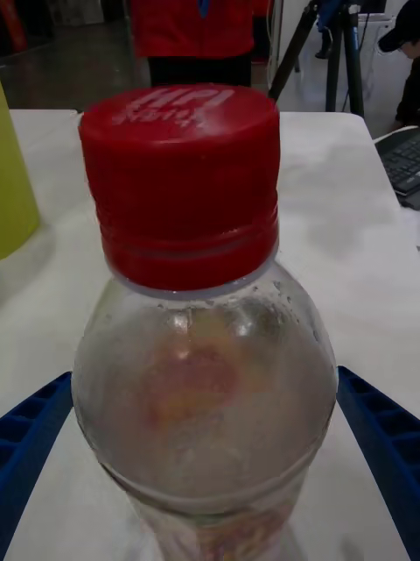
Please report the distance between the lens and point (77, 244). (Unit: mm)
about 385 mm
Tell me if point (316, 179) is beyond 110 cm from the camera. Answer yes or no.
no
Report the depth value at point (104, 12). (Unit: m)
about 5.12 m
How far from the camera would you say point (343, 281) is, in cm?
about 32 cm
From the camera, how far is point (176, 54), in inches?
about 45 in
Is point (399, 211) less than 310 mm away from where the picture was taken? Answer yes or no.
no
